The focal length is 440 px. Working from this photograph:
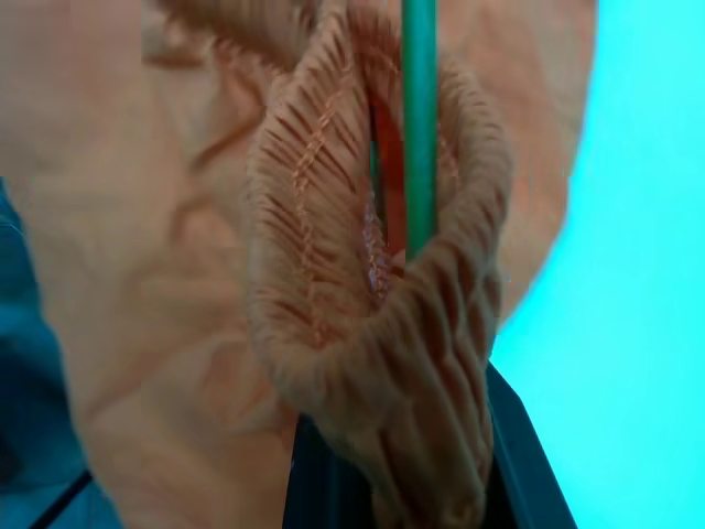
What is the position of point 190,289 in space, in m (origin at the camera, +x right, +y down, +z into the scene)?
(-0.056, 0.009, 0.155)

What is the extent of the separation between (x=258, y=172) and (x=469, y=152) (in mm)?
34

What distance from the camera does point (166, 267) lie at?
15.7cm

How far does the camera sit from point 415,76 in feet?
0.198

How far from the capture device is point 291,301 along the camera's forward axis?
0.063 metres

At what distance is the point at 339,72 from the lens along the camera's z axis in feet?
0.280

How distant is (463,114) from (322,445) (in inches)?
2.05

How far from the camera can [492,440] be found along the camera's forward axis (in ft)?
0.201

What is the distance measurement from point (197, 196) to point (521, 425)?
0.134m

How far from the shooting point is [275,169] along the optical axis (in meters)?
0.075

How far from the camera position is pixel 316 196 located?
0.080 meters

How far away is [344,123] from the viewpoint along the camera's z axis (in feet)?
0.282

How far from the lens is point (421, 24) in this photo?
60 mm

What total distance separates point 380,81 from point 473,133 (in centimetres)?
3.3

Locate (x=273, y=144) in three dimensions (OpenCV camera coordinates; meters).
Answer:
(-0.013, -0.021, 0.077)

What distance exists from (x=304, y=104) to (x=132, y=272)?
0.108 m

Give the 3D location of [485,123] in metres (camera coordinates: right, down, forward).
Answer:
(0.020, -0.020, 0.063)

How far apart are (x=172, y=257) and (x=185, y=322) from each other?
2.5 centimetres
